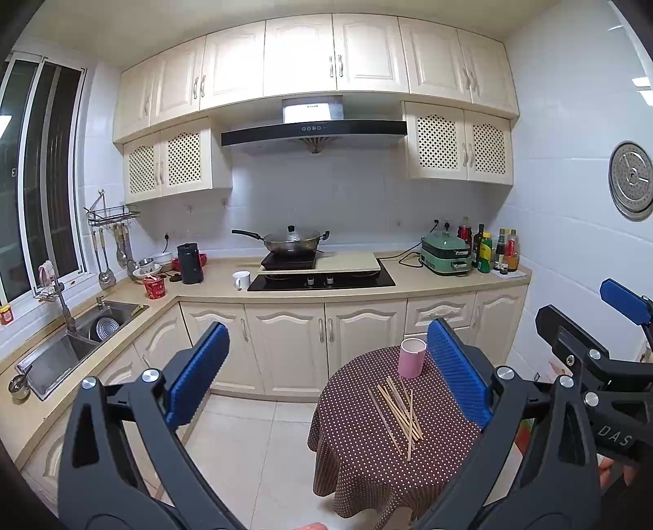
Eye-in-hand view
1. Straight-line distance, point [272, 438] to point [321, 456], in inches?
about 31.1 in
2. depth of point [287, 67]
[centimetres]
about 101.4 cm
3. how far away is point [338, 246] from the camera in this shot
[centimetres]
about 169.3 cm
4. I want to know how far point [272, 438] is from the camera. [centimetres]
about 109.0 cm
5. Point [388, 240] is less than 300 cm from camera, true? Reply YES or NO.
YES
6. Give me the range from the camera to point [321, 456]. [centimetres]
about 52.4 cm
